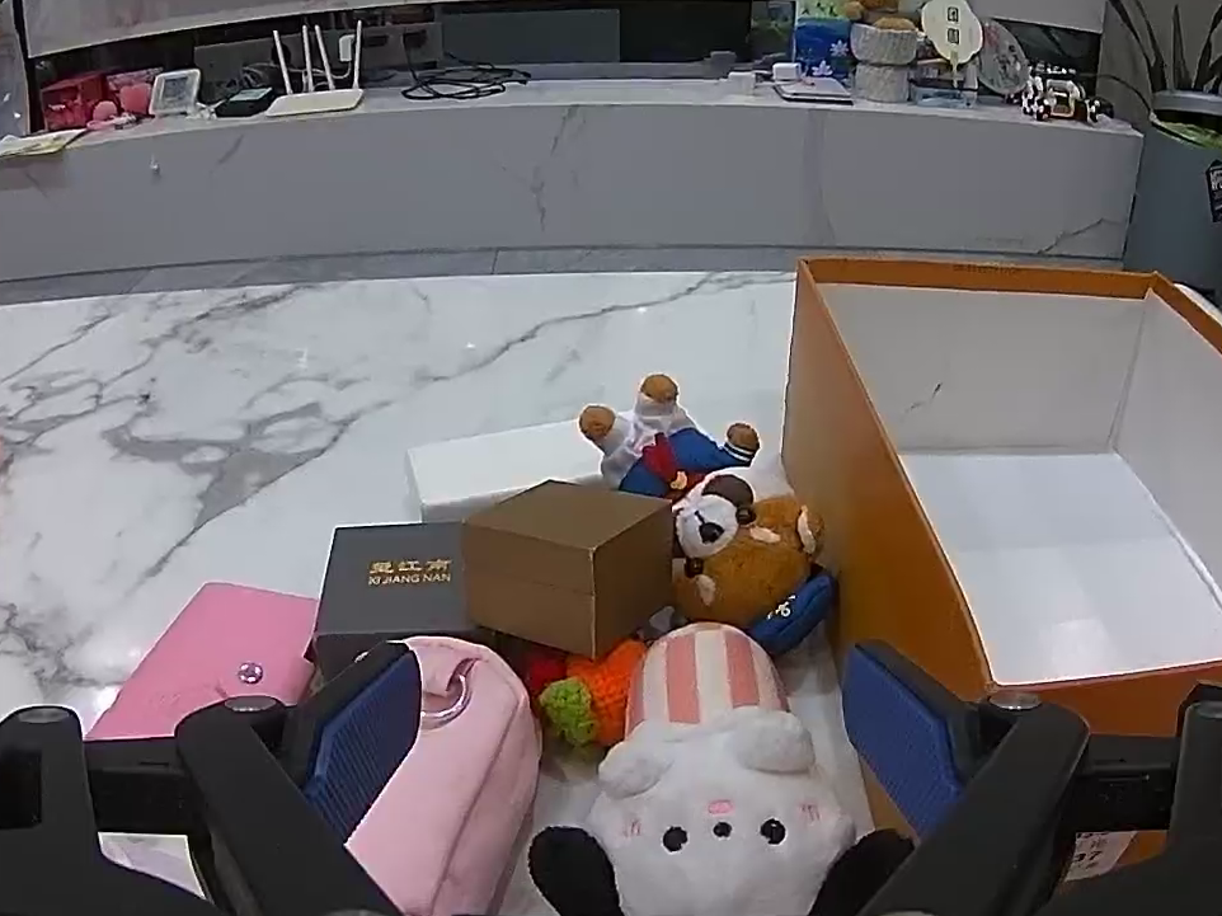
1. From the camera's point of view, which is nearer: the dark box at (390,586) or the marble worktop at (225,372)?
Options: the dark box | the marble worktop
the dark box
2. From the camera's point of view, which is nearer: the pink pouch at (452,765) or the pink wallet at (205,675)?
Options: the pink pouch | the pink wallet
the pink pouch
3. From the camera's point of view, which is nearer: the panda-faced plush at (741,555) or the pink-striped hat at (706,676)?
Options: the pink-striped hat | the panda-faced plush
the pink-striped hat
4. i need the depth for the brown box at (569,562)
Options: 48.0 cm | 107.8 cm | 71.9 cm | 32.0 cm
32.0 cm
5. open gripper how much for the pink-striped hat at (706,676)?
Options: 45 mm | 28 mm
45 mm
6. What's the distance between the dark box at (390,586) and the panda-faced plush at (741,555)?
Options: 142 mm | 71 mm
142 mm
